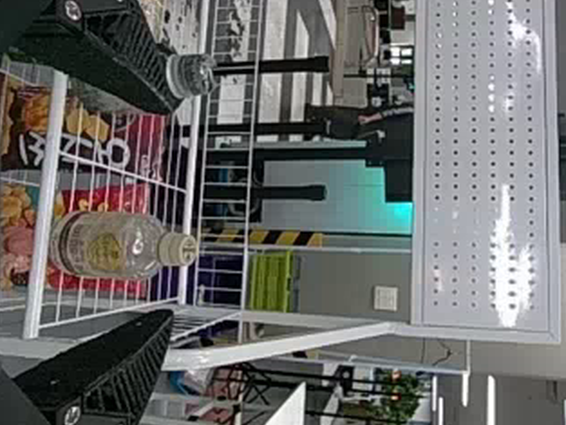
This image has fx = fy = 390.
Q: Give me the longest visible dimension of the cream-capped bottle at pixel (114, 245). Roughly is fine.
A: Looks like 0.13 m.
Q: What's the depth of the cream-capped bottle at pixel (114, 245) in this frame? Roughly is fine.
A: 0.34 m or so.
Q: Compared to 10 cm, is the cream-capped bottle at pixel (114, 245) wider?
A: no
